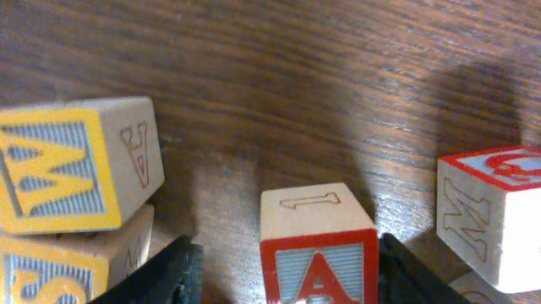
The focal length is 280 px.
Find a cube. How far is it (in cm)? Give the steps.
Position in the image: (318, 244)
Opposite edges: (260, 243), (377, 243)
Span in the image = 377 - 260 = 117 px
Actual span ≈ 2.9 cm
Distance from the camera = focal length · actual span / span in the image = 280 · 2.9 / 117 = 6.9 cm
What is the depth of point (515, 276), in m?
0.072
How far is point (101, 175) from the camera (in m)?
0.063
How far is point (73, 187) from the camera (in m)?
0.064
